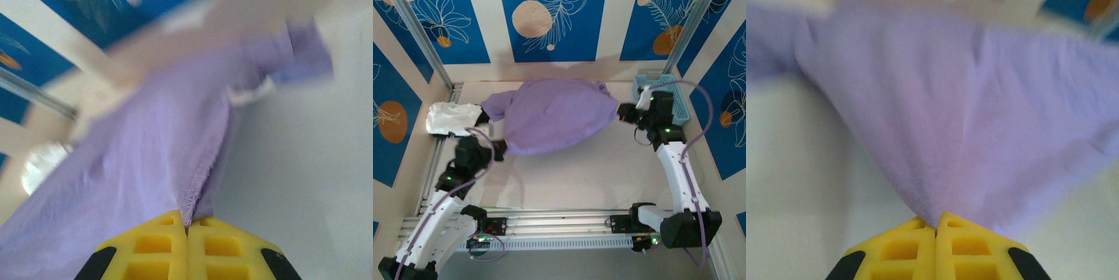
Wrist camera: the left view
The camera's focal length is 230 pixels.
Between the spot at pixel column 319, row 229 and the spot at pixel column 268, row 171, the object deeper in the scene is the spot at pixel column 268, row 171.
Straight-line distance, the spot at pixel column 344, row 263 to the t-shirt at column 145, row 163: 11.0 inches.
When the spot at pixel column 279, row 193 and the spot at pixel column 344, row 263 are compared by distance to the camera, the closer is the spot at pixel column 344, row 263.
